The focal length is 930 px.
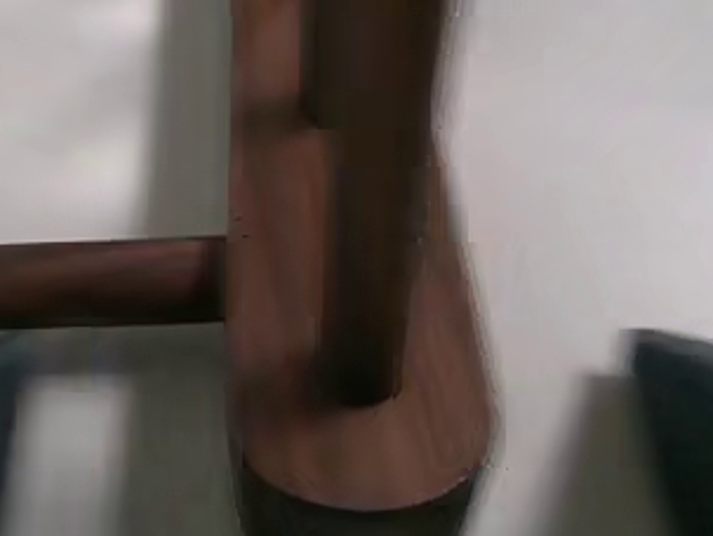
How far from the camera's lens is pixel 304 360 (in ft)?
0.295

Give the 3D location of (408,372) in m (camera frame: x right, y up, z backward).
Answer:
(0.005, -0.010, -0.092)

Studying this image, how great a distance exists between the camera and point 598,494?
0.096 m

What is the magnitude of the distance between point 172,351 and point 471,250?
37mm

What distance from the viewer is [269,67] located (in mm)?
115

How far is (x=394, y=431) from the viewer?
8.8 cm

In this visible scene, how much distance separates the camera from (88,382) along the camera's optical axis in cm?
9.9

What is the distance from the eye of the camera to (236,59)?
0.118m

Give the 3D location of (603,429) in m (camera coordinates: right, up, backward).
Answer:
(0.025, -0.017, -0.101)

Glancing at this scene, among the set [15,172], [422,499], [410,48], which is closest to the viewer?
[410,48]

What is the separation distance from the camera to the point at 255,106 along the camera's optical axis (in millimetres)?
111

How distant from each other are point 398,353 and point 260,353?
0.045 feet

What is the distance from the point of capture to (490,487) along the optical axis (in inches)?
3.72

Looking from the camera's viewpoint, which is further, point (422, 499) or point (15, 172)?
point (15, 172)

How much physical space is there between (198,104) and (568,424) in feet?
0.222

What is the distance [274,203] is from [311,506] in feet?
0.110

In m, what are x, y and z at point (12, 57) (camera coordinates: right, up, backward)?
(-0.052, 0.032, -0.137)

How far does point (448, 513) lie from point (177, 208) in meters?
0.053

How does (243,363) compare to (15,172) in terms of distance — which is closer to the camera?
(243,363)

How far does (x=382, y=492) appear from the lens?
0.083 m

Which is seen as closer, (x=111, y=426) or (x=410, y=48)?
(x=410, y=48)

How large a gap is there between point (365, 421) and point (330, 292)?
0.014m

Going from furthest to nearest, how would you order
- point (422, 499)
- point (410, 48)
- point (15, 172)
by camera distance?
point (15, 172) > point (422, 499) > point (410, 48)
